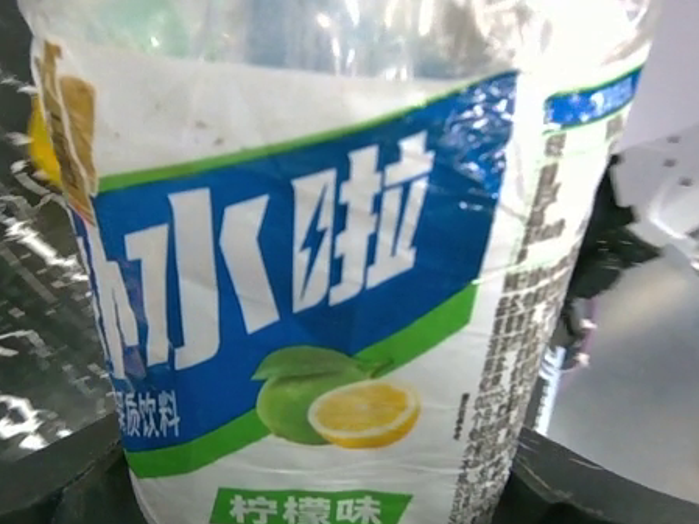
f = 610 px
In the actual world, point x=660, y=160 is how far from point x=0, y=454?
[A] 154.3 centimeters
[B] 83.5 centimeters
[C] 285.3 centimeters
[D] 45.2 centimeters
[D]
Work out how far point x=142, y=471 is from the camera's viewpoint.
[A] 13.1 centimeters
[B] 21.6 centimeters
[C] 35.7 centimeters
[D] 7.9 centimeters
[D]
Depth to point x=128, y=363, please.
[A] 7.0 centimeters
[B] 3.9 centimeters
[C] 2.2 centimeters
[A]
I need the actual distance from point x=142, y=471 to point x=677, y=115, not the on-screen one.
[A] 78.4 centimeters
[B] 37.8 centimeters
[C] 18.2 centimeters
[A]
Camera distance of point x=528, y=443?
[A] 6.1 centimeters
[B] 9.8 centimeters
[B]
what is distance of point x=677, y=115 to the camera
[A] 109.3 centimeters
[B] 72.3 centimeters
[B]
